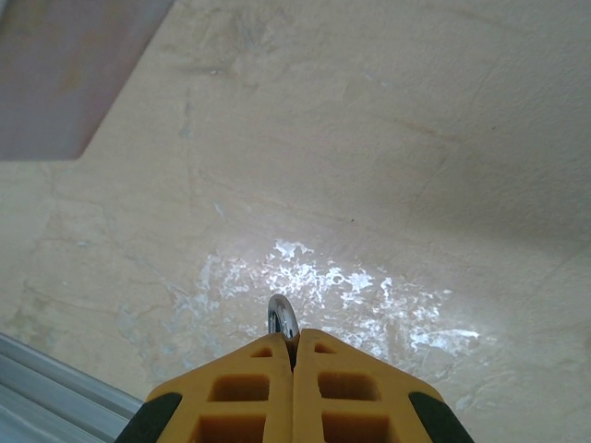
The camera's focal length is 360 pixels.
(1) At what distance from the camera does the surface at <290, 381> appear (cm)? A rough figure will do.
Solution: ~7 cm
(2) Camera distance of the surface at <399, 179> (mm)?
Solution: ~155 mm
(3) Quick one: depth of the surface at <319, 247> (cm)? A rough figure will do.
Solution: ~17 cm
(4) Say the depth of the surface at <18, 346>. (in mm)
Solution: ~280 mm
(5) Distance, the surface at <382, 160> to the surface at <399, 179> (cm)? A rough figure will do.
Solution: ~1 cm
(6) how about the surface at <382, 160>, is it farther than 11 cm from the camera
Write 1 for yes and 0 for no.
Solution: 1
